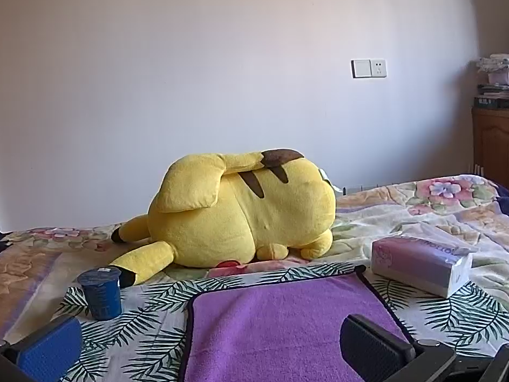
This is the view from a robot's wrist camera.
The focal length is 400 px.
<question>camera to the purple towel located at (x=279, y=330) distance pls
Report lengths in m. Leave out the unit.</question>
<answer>0.495</answer>
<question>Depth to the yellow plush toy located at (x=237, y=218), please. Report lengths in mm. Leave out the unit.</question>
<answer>761</answer>
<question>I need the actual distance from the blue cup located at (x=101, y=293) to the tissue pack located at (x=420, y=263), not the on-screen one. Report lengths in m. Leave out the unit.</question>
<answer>0.470</answer>
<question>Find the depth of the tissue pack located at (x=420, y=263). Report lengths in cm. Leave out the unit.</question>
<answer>54.1</answer>
